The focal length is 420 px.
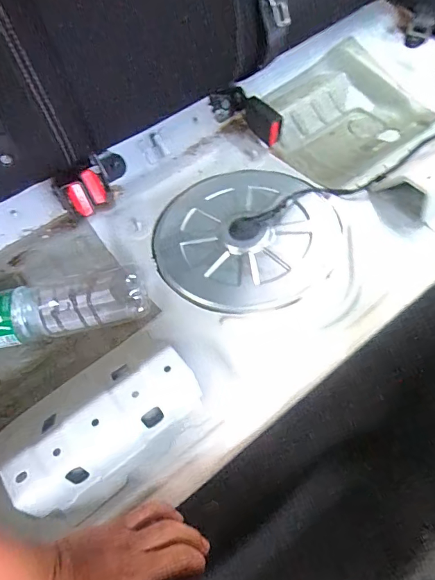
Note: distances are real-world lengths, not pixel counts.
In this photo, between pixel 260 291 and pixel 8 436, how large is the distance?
0.360 metres

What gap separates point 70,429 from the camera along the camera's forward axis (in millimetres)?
428

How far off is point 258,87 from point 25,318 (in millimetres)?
559

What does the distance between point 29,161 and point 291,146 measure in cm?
45.4

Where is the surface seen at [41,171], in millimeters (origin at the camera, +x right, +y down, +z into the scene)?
(-245, -164, 589)

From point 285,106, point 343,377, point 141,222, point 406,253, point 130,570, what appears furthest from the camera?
point 285,106

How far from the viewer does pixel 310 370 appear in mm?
501

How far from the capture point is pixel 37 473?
1.355 feet

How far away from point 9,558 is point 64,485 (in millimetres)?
99

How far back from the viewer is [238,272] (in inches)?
22.90

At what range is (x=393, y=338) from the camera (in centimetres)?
52.2

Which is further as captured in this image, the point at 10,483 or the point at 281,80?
the point at 281,80

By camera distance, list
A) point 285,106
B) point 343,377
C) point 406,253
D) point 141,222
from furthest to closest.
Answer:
1. point 285,106
2. point 141,222
3. point 406,253
4. point 343,377

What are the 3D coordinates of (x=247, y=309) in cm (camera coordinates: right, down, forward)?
(3.9, 2.6, 54.8)

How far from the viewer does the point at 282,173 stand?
0.691 metres

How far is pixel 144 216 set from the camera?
662mm

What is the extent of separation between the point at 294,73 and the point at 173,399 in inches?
25.87

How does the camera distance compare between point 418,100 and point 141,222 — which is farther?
point 418,100

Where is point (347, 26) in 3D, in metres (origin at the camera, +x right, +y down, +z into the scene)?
(0.243, -0.492, 0.787)

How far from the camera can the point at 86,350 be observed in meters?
0.583

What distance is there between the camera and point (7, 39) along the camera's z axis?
464mm

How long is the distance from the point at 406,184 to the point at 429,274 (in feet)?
0.436

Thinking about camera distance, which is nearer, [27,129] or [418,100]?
[27,129]
